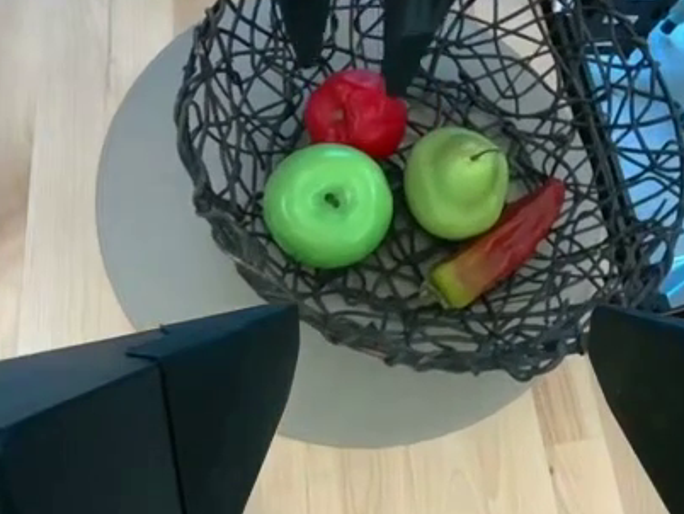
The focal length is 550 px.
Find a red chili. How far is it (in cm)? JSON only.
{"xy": [499, 242], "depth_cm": 37.6}
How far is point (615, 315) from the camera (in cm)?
10.1
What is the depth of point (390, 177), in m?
0.401
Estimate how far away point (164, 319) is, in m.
0.360
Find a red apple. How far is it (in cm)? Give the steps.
Pixel: (356, 111)
Edges: (310, 97), (405, 122)
Span in the image = √((405 - 310)² + (122 - 97)²) = 98 px
Physical span ≈ 6.6 cm
Depth = focal length · physical span / span in the image = 550 · 6.6 / 98 = 37.0 cm
